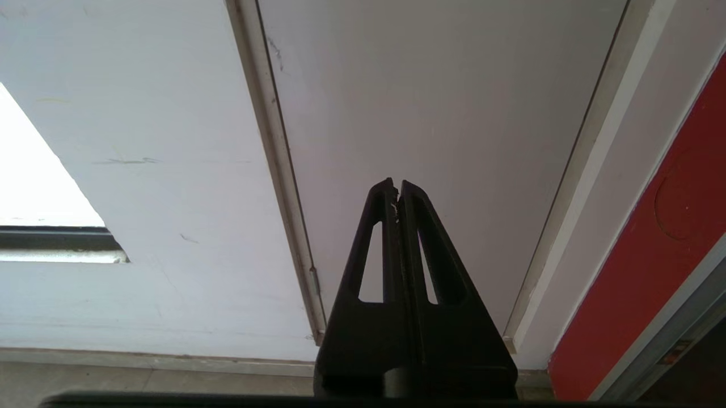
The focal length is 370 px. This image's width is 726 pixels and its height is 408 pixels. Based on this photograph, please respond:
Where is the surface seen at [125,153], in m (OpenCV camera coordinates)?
(-0.437, -0.097, 0.666)

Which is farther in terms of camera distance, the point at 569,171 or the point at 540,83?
the point at 569,171

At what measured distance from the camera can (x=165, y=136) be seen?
0.635 m

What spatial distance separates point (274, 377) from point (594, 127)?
1.112 meters

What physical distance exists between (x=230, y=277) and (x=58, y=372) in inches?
34.58

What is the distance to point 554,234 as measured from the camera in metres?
0.759

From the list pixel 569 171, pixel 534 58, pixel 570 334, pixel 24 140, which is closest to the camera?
pixel 534 58

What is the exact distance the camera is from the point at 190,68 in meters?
0.554

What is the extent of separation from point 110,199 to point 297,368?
73.1 cm

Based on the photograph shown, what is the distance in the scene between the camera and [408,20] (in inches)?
20.49

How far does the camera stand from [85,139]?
65.0 cm

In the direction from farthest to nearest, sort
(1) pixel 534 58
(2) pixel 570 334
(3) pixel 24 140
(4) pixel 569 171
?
(2) pixel 570 334 → (3) pixel 24 140 → (4) pixel 569 171 → (1) pixel 534 58

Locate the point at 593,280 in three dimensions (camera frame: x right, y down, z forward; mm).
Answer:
(488, 157, 788)

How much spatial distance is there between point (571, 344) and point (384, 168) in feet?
2.111

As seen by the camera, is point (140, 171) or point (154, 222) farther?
point (154, 222)

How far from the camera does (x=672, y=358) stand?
64.3 cm

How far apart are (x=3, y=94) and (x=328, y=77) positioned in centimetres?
63.8

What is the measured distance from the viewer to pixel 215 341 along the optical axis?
1.099m

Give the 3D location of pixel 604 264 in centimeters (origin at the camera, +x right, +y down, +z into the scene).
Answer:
(48.4, 11.7, 74.5)

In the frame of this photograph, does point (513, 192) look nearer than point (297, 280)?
Yes

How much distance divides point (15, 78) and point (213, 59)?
338 millimetres

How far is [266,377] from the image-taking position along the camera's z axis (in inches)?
46.33

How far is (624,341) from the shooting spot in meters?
0.678
